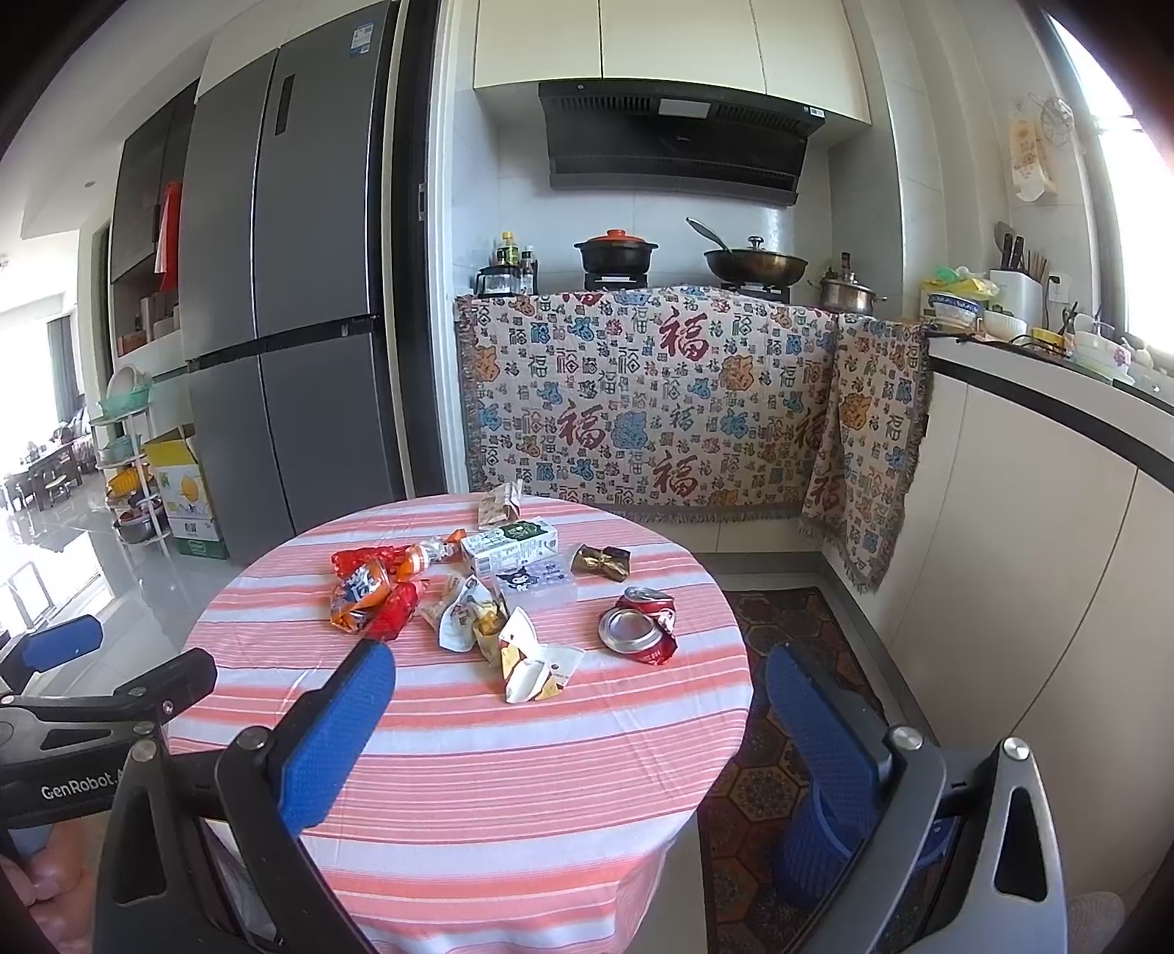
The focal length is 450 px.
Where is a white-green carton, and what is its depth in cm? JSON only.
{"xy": [510, 547], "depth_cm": 53.5}
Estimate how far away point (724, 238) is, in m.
1.35
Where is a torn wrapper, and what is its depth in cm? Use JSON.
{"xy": [536, 668], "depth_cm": 39.1}
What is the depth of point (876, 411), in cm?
85.4
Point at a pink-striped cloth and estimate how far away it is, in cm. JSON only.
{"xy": [468, 763], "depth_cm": 29.9}
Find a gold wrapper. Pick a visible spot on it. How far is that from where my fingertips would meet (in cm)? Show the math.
Where the fingertips would meet: at (586, 630), depth ≈ 12.9 cm
Gold wrapper: at (602, 562), depth ≈ 53.9 cm
Ahead = object depth - fingertip depth = 53.9 - 12.9 = 41.0 cm
Right of the fingertips ≈ 2.2 cm
Down from the fingertips ≈ 3.1 cm
Distance = sqrt(ahead^2 + right^2 + down^2) = sqrt(41.0^2 + 2.2^2 + 3.1^2) = 41.2 cm
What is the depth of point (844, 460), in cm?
99.3
